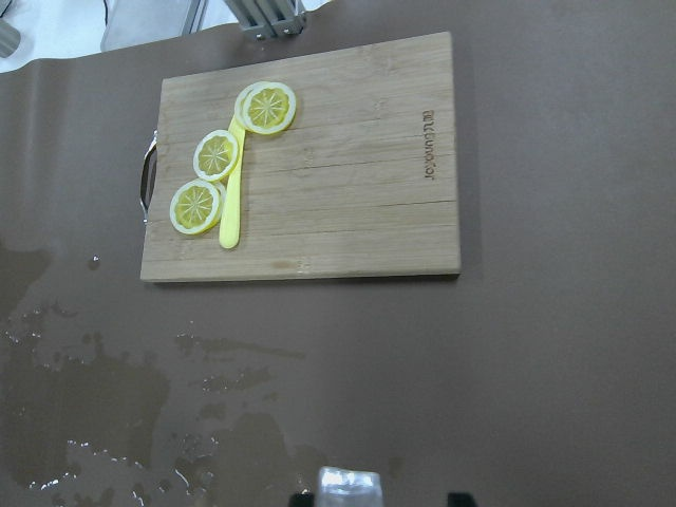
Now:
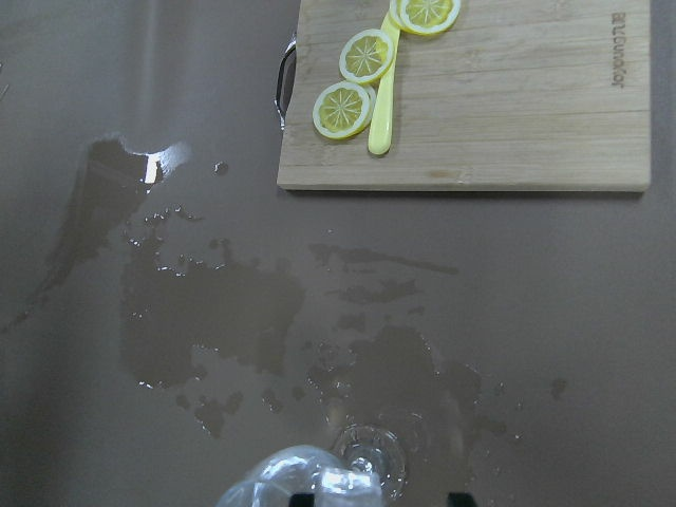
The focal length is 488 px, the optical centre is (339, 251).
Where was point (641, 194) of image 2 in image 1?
[457, 276]
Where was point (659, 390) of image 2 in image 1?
[479, 462]
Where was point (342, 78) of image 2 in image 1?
[196, 176]
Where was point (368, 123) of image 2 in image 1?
[218, 218]
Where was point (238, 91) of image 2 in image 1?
[108, 187]
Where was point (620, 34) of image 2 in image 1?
[430, 130]
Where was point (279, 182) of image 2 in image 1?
[142, 277]
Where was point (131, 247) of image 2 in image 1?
[11, 345]
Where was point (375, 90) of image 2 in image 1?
[225, 187]
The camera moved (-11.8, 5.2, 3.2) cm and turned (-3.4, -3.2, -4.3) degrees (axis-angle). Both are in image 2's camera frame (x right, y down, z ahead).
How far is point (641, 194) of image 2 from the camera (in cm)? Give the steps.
In image 1: (457, 276)
Lens distortion: small
Corrected for the turn = (457, 276) rotated by (3.4, 3.2, 4.3) degrees = (485, 257)
Parallax in x = 485 − 641 = -156 px
Pixels from centre = 485 − 339 = 146 px
Depth = (focal length × move right − pixels from centre × move ahead) / parallax = (488 × (-11.8) − 146 × 3.2) / (-156) = (-5758.4 − 467.2) / (-156) = -6225.6 / (-156) = 39.9 cm
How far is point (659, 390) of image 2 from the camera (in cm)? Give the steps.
In image 1: (479, 462)
Lens distortion: small
Corrected for the turn = (479, 462) rotated by (3.4, 3.2, 4.3) degrees = (490, 442)
Parallax in x = 490 − 659 = -169 px
Pixels from centre = 490 − 339 = 151 px
Depth = (focal length × move right − pixels from centre × move ahead) / parallax = (488 × (-11.8) − 151 × 3.2) / (-169) = (-5758.4 − 483.2) / (-169) = -6241.6 / (-169) = 36.9 cm
